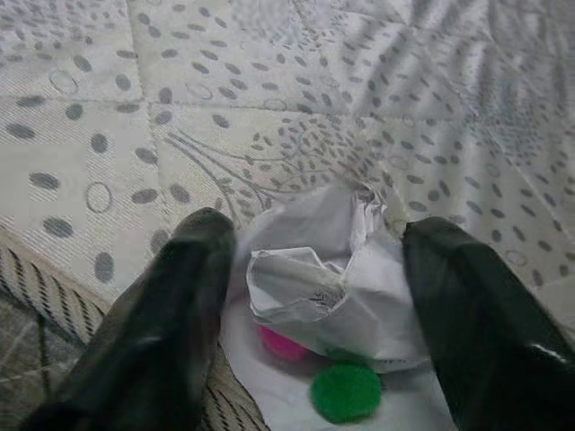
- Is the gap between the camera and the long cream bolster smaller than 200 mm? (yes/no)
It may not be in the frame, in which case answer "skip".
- skip
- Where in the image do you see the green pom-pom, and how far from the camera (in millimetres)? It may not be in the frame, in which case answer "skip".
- <346, 391>, 91 mm
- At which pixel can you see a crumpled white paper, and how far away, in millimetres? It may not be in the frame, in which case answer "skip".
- <332, 279>, 86 mm
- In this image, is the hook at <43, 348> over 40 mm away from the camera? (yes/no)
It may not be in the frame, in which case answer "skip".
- skip
